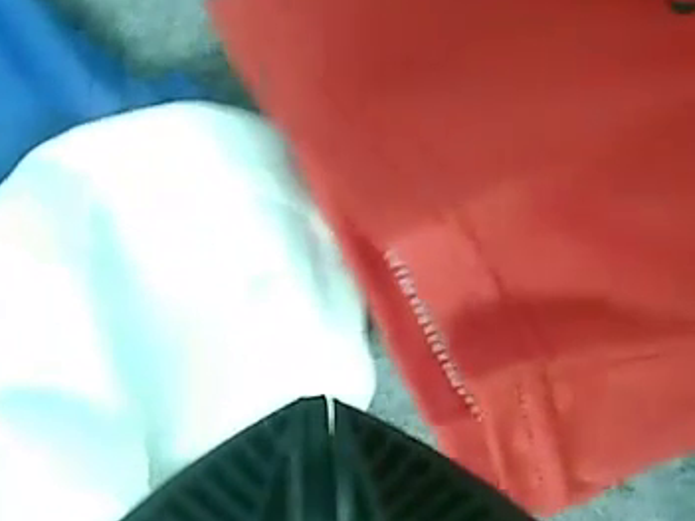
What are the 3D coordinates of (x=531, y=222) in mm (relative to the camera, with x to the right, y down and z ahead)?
(38, -8, 185)

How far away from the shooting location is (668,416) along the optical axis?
192mm

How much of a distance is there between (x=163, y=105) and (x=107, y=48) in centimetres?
3.0

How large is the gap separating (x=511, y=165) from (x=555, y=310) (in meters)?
0.032

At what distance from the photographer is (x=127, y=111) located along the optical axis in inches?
7.64

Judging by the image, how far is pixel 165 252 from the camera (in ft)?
0.632

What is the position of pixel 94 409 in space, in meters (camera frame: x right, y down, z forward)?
(-0.051, 0.030, 0.184)

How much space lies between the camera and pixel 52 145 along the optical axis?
0.617 feet

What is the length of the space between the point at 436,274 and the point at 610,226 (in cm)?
3.8

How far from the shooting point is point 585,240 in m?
0.185

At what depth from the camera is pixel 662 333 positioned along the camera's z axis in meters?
0.186

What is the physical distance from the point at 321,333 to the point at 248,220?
2.8 centimetres

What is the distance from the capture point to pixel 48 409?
0.181 meters

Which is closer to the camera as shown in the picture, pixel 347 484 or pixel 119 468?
pixel 347 484

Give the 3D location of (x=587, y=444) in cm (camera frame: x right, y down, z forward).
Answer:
(5.2, 4.0, 19.3)

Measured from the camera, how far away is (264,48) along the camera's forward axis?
0.623ft

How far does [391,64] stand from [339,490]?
0.313 ft

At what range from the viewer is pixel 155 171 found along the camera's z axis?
189 millimetres

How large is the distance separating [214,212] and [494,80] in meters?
0.064

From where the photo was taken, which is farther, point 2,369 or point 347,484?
point 2,369
